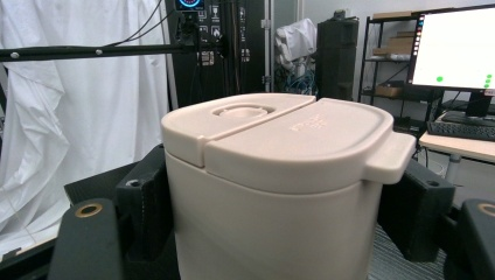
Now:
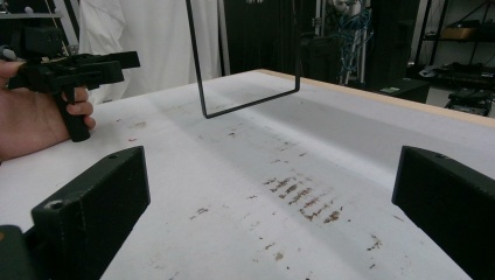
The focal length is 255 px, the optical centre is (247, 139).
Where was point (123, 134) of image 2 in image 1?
out of view
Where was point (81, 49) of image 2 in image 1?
[7, 123]
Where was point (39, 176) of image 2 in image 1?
out of view
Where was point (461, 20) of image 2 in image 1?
[390, 79]
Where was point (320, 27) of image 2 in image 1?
[270, 84]
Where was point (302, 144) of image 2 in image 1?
out of view
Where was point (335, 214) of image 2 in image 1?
out of view
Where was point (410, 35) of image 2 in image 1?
[349, 95]
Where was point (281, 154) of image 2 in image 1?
out of view
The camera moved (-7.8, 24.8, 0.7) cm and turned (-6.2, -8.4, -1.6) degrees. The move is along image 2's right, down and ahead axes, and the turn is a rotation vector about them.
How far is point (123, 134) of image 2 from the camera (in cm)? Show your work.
In image 1: out of view, so can't triangulate
Depth ≈ 36.7 cm
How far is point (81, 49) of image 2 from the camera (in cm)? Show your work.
In image 1: (7, 123)
Lens distortion: small
With the camera's turn undone = (7, 123) rotated by (6.2, 8.4, 1.6) degrees = (68, 93)
Disparity in y = 93 - 49 = 44 px
Pixels from centre = 93 - 139 = -46 px
Depth = (focal length * move down - pixels from centre * move ahead) / disparity = (255 * 24.8 - (-46) * 0.7) / 44 = (6324 - (-32.2)) / 44 = 6356.2 / 44 = 144.5 cm
